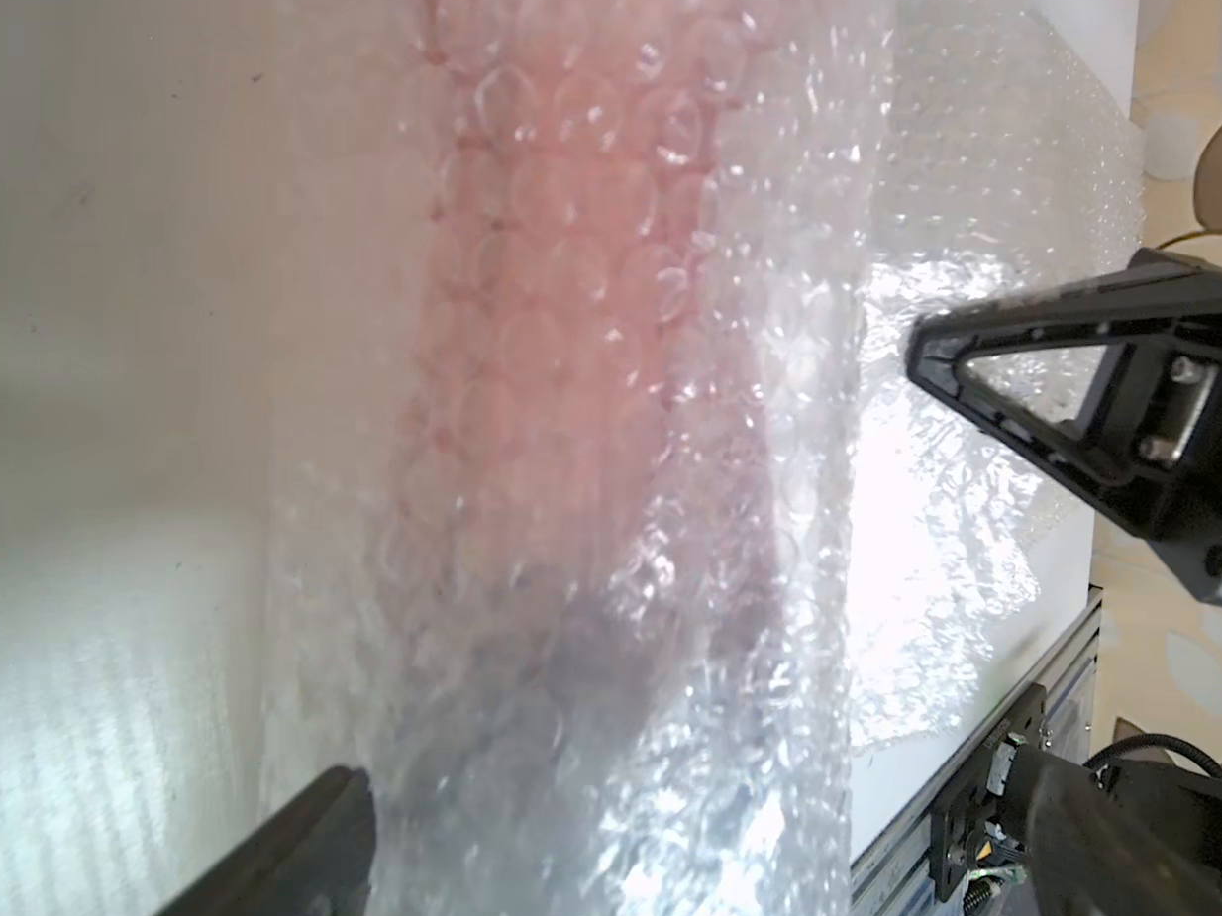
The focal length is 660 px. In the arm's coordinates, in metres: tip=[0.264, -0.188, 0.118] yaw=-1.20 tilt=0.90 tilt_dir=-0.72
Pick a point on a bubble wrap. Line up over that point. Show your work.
Bubble wrap: pixel (1012, 150)
Going straight down, the gripper lands at: (389, 611)
Offset right in the image ≈ 0.378 m
Offset up in the image ≈ 0.176 m
Image right, in the arm's axes = (cos(yaw), sin(yaw)) = (cos(-1.20), sin(-1.20)) = (0.362, -0.932)
Image up, in the arm's axes = (-sin(yaw), cos(yaw)) = (0.932, 0.362)
Move = offset right × image right + offset up × image up = 0.378 × (0.362, -0.932) + 0.176 × (0.932, 0.362) = (0.301, -0.289) m
New position = tip + move = (0.264, -0.188) + (0.301, -0.289) = (0.565, -0.477) m
Distance to move = √(0.301² + (-0.289)²) = 0.417 m
Already lined up (within 0.02 m)? 0.417 ≥ 0.02, so no
